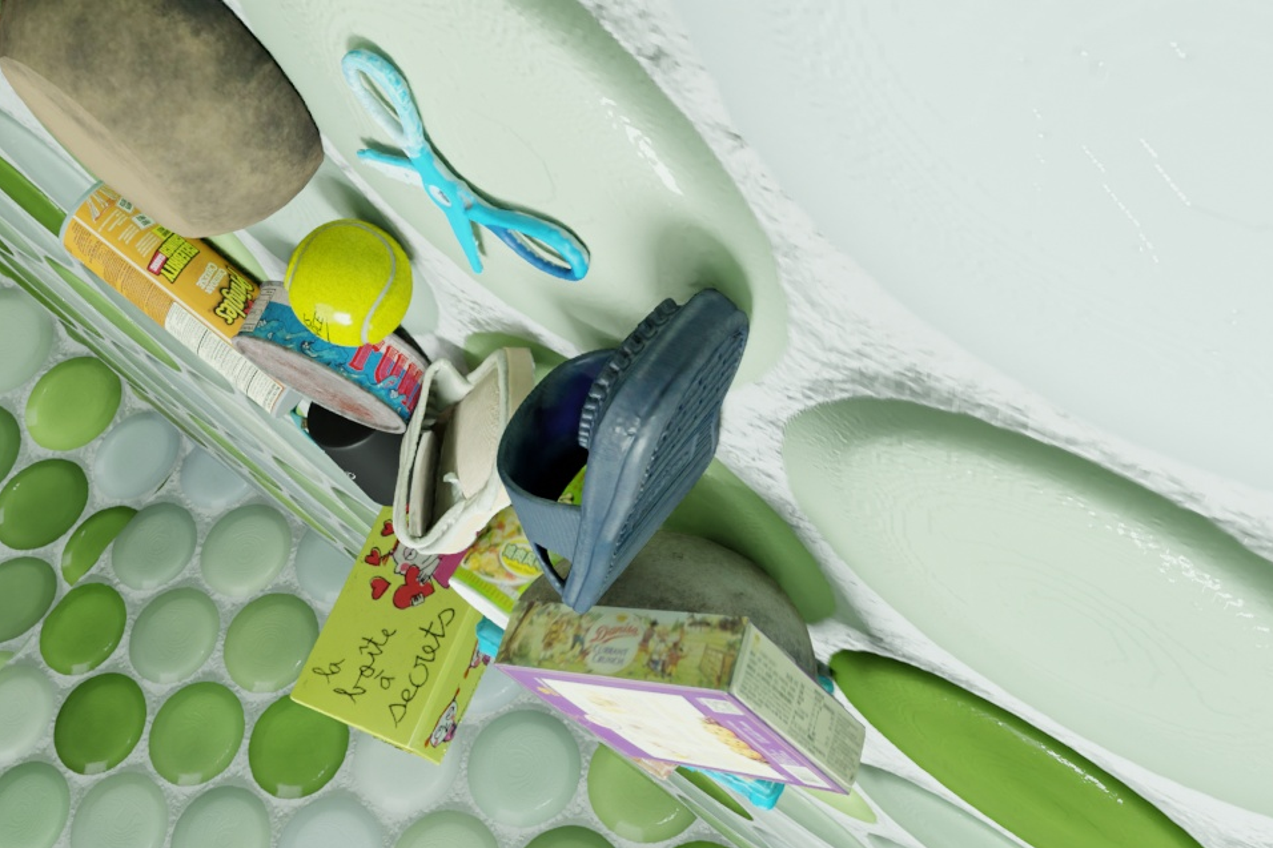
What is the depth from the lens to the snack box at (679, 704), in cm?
64.6
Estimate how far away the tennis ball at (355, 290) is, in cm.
63.5
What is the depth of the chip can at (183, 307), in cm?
96.6
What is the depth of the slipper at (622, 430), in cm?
52.8
